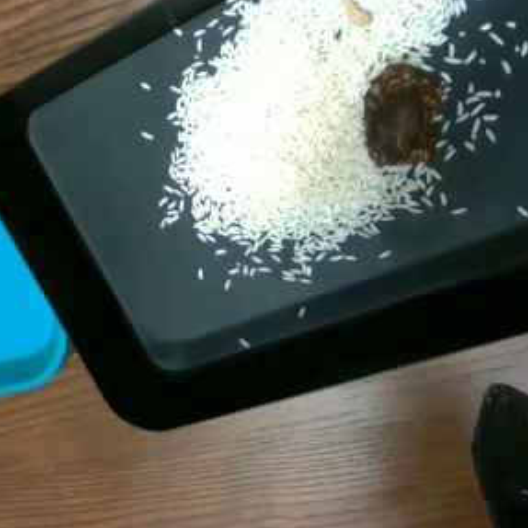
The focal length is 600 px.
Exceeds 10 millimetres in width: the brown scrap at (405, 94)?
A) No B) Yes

B

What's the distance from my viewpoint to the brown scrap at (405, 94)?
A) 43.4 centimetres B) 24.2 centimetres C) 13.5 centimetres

B

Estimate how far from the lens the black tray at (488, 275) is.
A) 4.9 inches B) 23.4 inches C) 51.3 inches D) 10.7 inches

D

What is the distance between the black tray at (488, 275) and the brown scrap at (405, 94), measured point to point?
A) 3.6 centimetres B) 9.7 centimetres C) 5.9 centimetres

B

